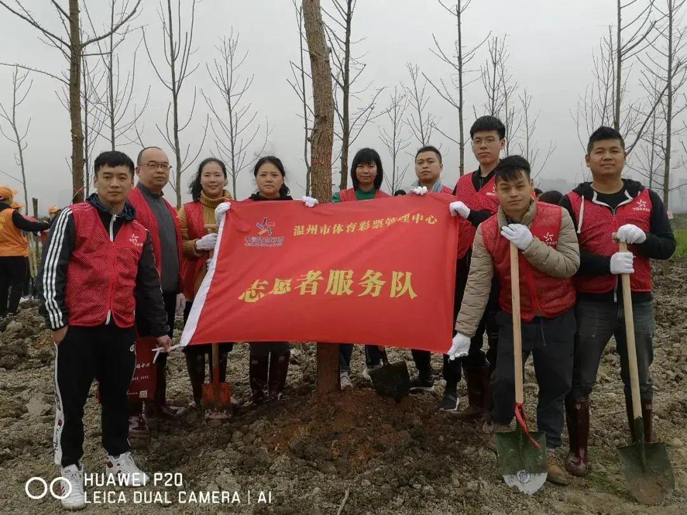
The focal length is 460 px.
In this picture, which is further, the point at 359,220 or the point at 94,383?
the point at 94,383

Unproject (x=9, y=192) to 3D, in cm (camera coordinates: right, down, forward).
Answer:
(-585, -113, 805)

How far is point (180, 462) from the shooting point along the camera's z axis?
322cm

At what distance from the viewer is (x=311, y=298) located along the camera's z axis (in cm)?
334

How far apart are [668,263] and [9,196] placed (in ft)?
52.2

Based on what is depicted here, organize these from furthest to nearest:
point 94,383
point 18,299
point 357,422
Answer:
point 18,299, point 94,383, point 357,422

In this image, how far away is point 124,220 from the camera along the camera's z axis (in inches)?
119

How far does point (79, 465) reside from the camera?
9.58 ft

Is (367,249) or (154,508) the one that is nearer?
(154,508)

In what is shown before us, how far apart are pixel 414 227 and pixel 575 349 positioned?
1.40 meters

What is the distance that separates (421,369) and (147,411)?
2.52 metres

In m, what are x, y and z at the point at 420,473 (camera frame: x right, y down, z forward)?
(0.50, 1.40, 2.98)

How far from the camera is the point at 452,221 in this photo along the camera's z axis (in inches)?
139

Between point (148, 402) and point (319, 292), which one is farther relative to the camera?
point (148, 402)

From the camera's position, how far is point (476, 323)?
3.02 meters

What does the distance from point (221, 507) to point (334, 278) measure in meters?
1.64

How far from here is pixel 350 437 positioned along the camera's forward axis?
3277 mm

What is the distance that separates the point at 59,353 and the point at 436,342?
7.69 ft

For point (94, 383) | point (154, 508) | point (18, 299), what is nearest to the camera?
point (154, 508)

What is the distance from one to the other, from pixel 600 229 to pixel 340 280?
1795 mm

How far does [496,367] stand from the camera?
3.18 meters

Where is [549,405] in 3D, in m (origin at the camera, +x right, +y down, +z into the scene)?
(1.39, 1.00, 3.11)

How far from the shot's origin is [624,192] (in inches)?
120
